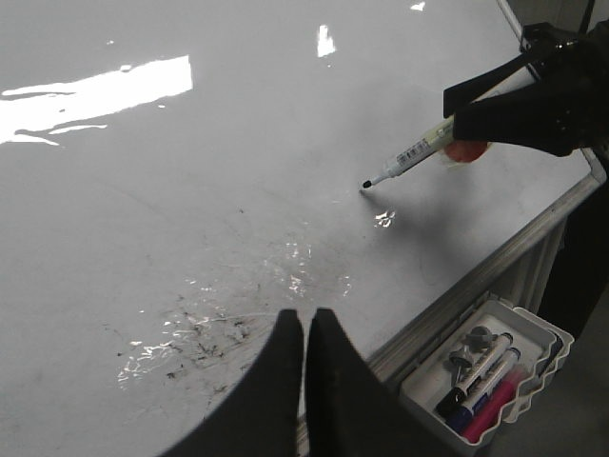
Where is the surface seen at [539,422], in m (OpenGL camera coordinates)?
(0.600, -0.545, -1.214)

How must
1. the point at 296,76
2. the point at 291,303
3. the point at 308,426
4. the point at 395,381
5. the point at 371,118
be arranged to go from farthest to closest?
the point at 371,118
the point at 296,76
the point at 395,381
the point at 291,303
the point at 308,426

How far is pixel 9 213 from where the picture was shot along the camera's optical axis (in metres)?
0.223

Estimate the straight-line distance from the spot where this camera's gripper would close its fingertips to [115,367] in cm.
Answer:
15.1

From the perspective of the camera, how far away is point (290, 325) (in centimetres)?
10.1

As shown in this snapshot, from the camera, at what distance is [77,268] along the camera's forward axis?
233 millimetres

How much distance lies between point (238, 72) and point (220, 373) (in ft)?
0.632

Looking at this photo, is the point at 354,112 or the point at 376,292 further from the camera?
the point at 354,112

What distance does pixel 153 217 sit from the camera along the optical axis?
0.260 metres

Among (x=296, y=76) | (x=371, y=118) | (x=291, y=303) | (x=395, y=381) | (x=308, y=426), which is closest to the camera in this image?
(x=308, y=426)

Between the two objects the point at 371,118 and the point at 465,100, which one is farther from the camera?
the point at 371,118

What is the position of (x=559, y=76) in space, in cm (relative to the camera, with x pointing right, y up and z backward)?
(15.1, 7.8, -28.0)

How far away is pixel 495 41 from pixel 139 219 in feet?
1.448

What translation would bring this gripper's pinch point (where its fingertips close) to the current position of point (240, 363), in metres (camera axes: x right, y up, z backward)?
(-0.036, -0.053, -0.147)

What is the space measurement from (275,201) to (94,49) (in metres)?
0.137

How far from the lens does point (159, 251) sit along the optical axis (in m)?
0.257

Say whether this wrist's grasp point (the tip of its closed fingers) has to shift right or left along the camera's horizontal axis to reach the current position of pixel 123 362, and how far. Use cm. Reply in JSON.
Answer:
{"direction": "left", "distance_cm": 8.9}

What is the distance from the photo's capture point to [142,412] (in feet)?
0.753

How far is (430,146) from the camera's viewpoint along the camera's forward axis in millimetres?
318

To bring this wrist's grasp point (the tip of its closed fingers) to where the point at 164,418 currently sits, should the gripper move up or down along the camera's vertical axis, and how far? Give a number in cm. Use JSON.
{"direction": "down", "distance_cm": 7.0}

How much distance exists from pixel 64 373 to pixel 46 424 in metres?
0.021

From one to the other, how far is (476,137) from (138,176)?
208 mm

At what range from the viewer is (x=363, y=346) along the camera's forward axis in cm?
31.1

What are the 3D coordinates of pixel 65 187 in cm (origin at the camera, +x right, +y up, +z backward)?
(-12.2, 1.1, -24.0)

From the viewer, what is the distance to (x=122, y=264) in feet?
0.803

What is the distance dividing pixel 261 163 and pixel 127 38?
108 millimetres

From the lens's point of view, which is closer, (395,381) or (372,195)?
(395,381)
